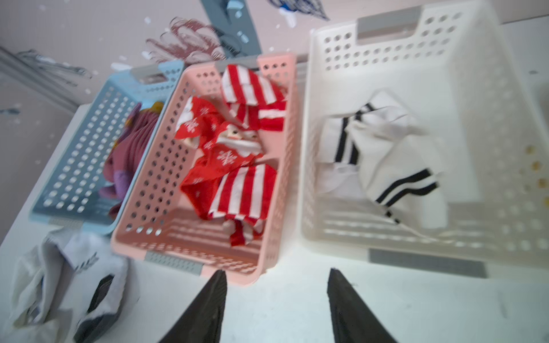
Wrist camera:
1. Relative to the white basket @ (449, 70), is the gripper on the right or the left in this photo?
left
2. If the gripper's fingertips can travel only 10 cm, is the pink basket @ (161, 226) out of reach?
yes
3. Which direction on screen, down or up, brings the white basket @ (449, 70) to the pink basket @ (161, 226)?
down
